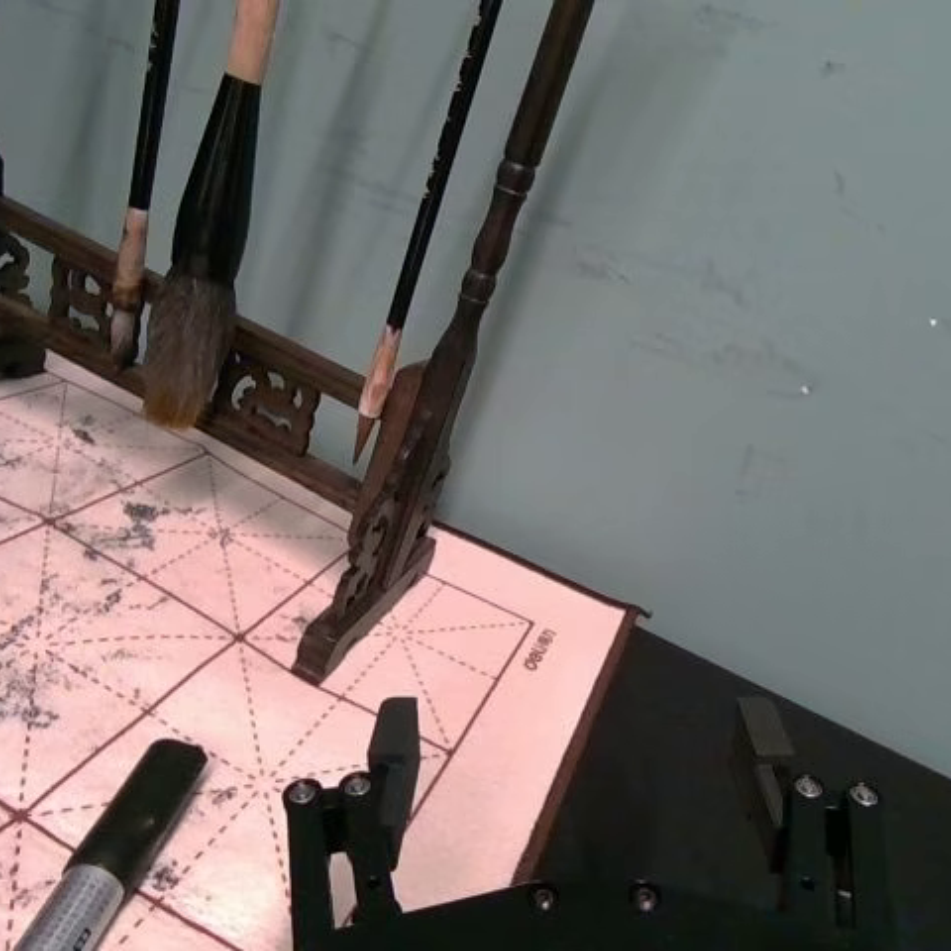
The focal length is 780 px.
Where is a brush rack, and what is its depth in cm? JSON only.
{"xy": [274, 385], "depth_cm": 33.5}
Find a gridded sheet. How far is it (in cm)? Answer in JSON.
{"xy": [119, 579], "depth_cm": 31.9}
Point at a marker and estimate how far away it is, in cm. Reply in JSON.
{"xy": [105, 866], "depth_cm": 20.9}
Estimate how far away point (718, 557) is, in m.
0.417
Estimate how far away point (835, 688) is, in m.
0.422
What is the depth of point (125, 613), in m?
0.305
